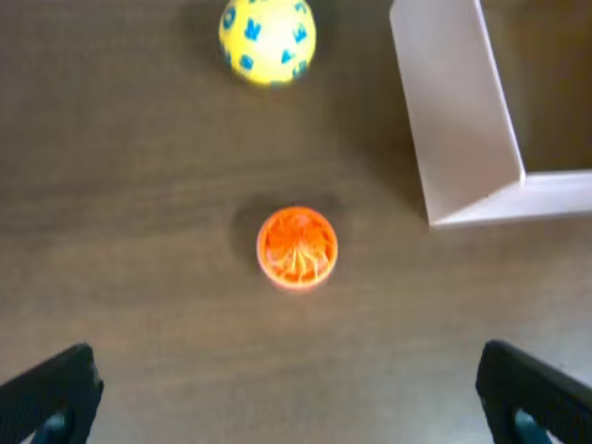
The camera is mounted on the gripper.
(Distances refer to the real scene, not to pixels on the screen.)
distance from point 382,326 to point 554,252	146 mm
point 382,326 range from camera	273 mm
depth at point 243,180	288 mm
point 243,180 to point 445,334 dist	178 mm
